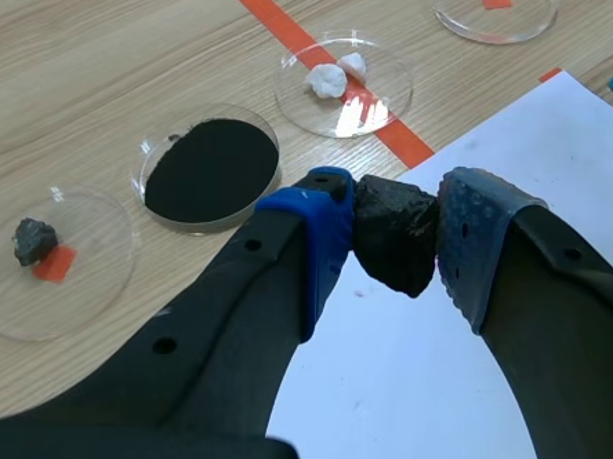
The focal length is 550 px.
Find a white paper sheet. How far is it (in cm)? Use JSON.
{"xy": [399, 412], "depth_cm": 25.0}
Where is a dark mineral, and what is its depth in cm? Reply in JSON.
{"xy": [395, 215], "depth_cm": 14.5}
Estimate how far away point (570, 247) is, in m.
0.102
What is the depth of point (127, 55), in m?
0.389
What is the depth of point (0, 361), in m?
0.270
